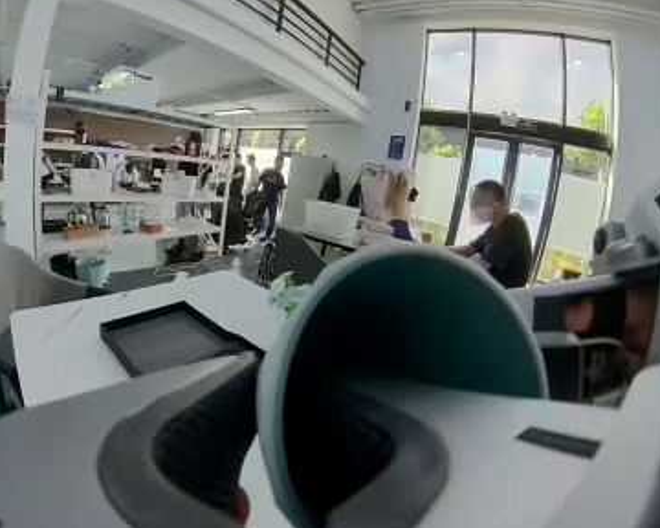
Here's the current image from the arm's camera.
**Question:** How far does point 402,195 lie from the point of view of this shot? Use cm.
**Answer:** roughly 490.6 cm

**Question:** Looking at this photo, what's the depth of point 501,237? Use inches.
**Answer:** roughly 63.5 in

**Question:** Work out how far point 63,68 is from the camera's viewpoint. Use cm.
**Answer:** roughly 219.1 cm

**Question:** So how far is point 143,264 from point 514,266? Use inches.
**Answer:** roughly 124.1 in

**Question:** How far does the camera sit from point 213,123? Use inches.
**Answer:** roughly 97.6 in

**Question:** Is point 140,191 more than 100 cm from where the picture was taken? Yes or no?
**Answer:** yes

